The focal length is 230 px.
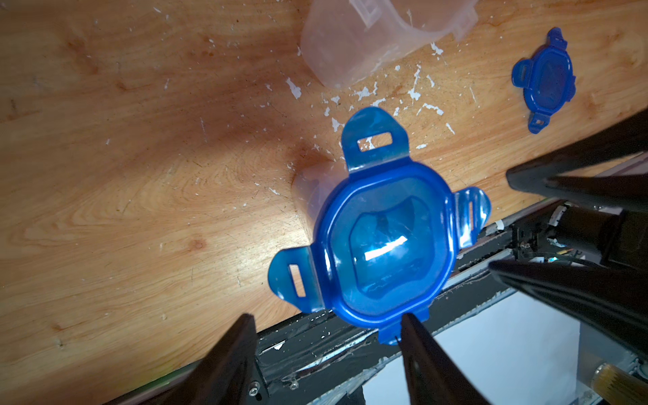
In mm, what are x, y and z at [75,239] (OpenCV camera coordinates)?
(-218, 36, 196)

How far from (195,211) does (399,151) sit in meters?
0.199

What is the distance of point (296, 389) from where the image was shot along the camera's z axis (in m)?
0.290

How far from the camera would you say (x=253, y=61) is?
0.698 ft

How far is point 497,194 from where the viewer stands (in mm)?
337

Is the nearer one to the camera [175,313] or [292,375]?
[175,313]

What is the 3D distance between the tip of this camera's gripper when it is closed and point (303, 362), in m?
0.245

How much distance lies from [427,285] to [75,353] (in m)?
0.316

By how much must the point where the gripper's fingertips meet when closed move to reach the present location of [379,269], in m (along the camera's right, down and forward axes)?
(0.026, -0.016, 0.019)

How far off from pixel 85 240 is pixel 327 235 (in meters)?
0.233

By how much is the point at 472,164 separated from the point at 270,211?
27.6cm

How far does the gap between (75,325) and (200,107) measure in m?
0.218

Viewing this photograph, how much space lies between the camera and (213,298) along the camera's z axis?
0.240 metres

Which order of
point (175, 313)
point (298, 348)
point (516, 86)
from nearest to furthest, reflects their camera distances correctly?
point (175, 313) → point (298, 348) → point (516, 86)

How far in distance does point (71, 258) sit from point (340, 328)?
11.10 inches

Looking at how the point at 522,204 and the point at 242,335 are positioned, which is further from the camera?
the point at 522,204

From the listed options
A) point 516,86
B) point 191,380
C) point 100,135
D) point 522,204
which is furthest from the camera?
point 522,204

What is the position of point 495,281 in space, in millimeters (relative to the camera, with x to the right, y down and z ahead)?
(272, 131, 369)

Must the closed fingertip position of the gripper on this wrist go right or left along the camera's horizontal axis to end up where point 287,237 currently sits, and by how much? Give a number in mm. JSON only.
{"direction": "left", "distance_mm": 44}

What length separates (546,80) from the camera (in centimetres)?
31.7

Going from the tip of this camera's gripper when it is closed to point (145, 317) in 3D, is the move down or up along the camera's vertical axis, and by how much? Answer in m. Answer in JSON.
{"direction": "down", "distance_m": 0.062}

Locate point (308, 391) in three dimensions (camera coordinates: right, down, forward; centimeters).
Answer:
(-2.5, 23.9, 29.7)

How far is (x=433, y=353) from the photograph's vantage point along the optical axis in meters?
0.071

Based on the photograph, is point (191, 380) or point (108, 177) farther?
point (108, 177)

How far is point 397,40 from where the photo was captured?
0.116 meters

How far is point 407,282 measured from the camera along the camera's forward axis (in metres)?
0.121

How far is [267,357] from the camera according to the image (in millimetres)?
271
